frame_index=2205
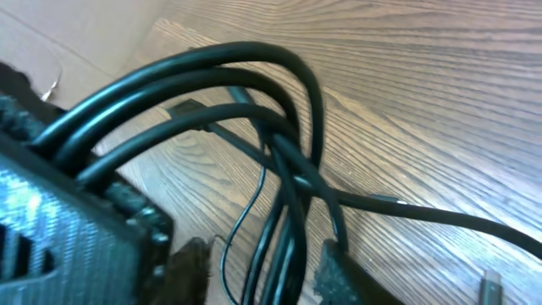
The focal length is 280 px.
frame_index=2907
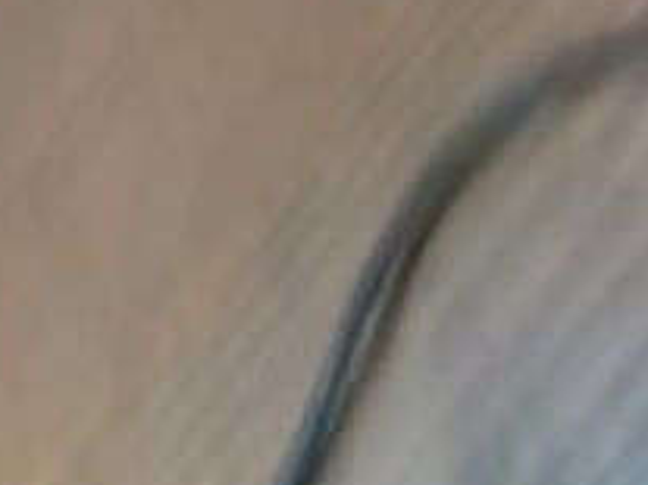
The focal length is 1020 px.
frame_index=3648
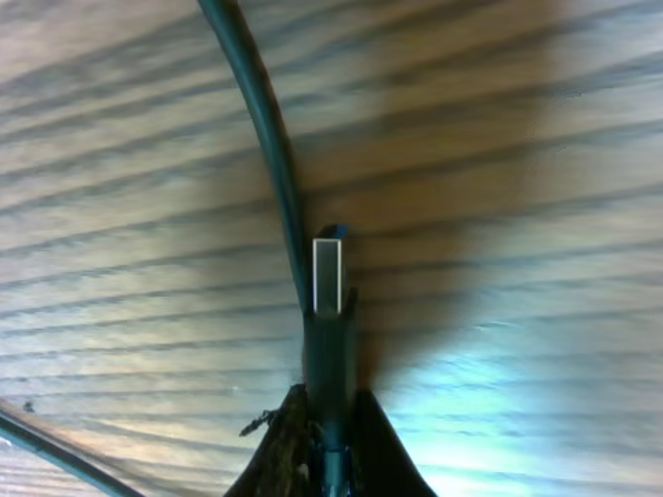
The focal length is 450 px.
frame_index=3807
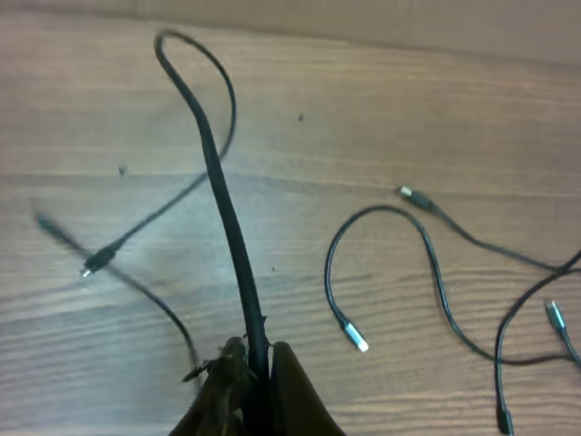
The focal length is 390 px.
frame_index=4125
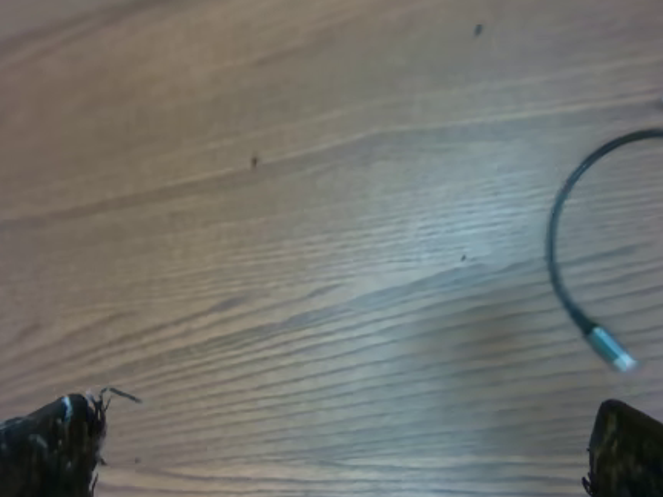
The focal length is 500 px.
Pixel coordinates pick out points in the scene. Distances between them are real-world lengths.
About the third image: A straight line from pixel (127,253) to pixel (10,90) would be 4cm long.
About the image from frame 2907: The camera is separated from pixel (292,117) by 25cm.
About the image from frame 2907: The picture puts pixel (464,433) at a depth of 20cm.
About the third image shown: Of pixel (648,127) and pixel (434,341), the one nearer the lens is pixel (648,127).
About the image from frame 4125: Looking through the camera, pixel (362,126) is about 35cm away.
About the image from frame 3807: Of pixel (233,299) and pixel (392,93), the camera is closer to pixel (233,299).
